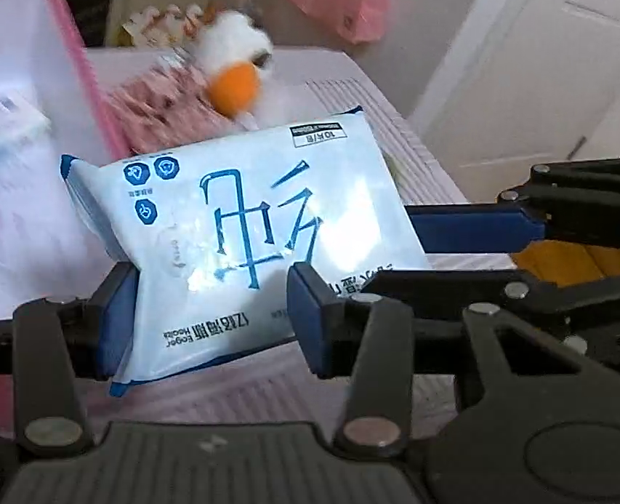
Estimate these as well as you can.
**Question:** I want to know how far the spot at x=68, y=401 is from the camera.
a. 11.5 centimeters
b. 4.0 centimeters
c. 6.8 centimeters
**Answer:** c

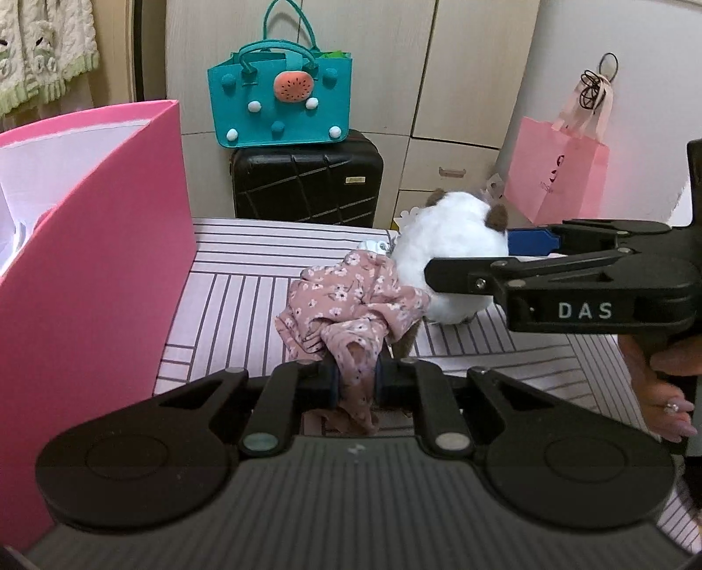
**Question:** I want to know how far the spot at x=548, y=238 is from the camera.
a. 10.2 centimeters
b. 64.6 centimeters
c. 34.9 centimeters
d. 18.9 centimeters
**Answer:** d

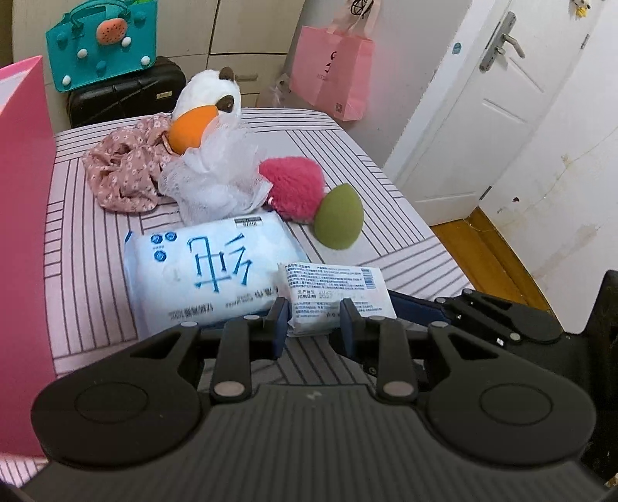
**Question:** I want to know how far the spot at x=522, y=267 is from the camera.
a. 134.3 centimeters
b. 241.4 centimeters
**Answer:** a

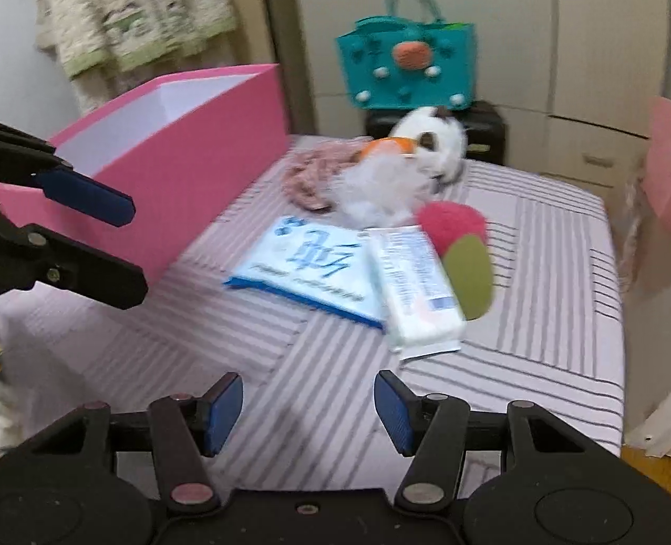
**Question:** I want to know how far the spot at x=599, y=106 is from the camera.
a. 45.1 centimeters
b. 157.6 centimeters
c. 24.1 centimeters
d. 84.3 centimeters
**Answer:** d

